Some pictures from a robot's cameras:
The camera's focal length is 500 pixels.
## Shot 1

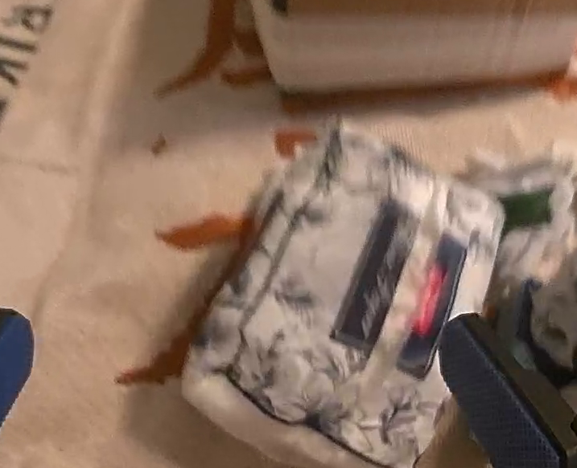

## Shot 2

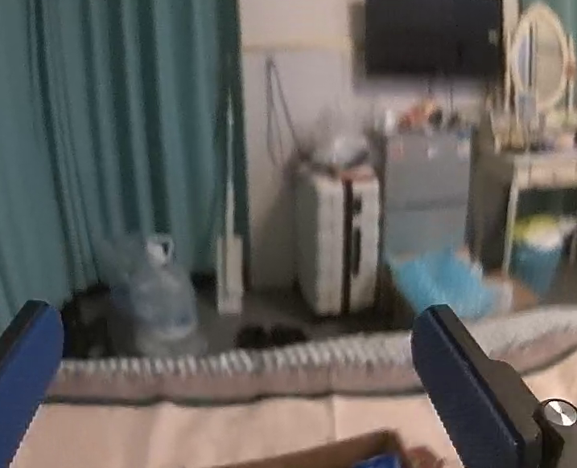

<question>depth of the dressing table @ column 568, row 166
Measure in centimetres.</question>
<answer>199.7</answer>
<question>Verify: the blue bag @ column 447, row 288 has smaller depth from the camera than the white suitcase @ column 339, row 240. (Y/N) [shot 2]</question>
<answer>Y</answer>
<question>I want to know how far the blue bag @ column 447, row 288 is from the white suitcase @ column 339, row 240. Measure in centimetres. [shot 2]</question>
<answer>48.7</answer>
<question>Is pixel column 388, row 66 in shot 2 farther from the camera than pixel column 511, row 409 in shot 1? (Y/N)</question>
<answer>Y</answer>
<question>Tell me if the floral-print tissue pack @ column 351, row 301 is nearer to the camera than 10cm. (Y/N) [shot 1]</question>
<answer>N</answer>
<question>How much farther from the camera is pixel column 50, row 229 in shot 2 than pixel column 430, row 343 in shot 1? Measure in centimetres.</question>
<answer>191.9</answer>
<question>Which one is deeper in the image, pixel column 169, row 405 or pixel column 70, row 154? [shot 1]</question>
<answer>pixel column 70, row 154</answer>
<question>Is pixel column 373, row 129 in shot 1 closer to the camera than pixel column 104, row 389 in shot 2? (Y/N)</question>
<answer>Y</answer>
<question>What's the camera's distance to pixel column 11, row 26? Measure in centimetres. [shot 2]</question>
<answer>162.4</answer>
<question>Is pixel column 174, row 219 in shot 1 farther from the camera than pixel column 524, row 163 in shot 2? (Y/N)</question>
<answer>N</answer>
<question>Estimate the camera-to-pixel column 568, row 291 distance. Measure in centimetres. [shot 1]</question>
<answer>16.9</answer>
